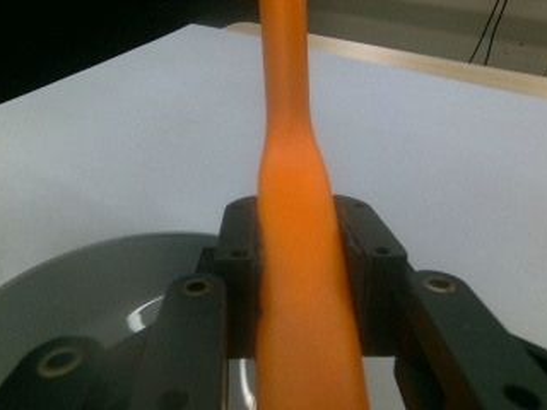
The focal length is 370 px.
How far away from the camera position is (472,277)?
0.640ft

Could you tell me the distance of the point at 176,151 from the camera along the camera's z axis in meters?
0.294

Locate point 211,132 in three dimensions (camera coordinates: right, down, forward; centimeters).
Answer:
(-5.3, -6.2, 31.3)

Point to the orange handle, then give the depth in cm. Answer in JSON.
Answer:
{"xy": [301, 222], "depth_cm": 9.4}

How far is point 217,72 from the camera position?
0.405m

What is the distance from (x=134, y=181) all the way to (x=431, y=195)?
205 millimetres

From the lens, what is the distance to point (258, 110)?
33.8 centimetres

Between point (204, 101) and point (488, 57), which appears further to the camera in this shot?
point (488, 57)

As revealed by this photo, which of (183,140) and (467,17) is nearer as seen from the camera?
(183,140)

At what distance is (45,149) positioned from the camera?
305 millimetres

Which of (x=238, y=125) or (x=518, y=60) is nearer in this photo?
(x=238, y=125)

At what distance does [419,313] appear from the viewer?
65 mm

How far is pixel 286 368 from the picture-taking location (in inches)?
2.77

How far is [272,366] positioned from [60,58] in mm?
1008

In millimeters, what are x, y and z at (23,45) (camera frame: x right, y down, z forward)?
(-550, -351, 790)

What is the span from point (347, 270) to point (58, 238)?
207 mm

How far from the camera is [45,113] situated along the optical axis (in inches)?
13.90

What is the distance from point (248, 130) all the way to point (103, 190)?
124 mm
